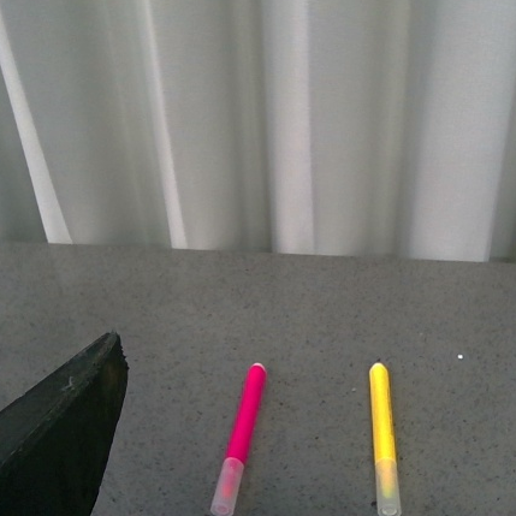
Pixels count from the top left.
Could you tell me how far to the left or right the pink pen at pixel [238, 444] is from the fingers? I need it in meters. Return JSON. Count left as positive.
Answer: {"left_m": 0.05}
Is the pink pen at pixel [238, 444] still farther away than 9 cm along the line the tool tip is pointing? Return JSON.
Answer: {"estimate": true}
